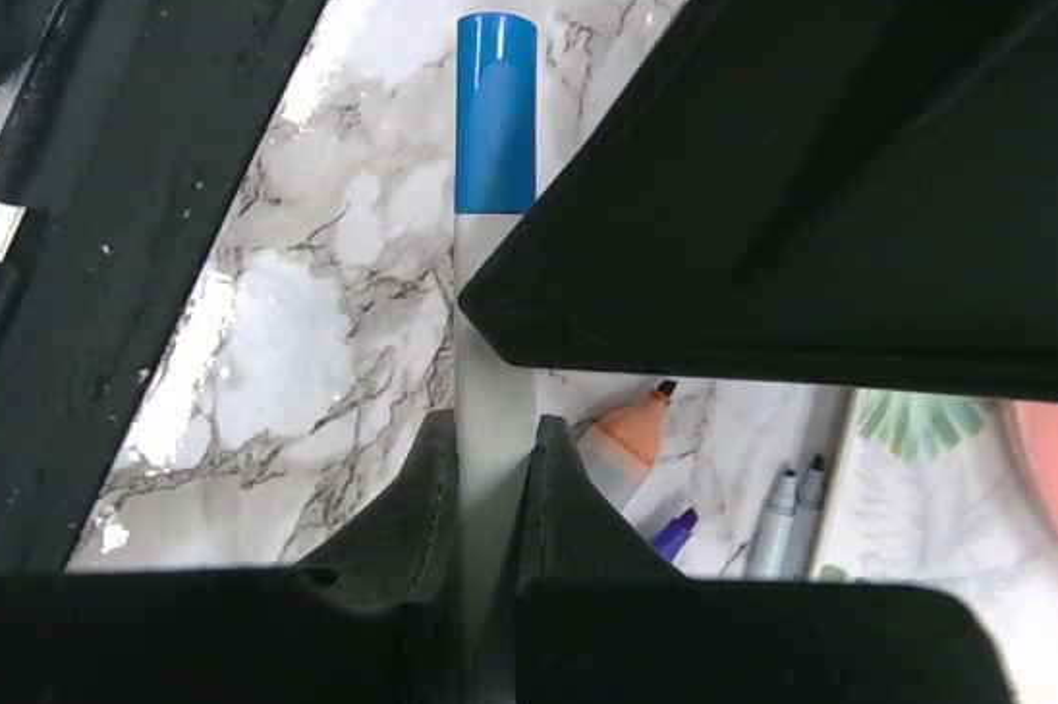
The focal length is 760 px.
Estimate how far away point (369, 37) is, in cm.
21.8
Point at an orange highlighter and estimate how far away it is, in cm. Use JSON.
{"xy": [618, 450], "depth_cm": 22.6}
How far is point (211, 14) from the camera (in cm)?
21.0
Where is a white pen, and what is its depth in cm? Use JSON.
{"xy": [782, 502], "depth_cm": 24.6}
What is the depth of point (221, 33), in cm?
21.1
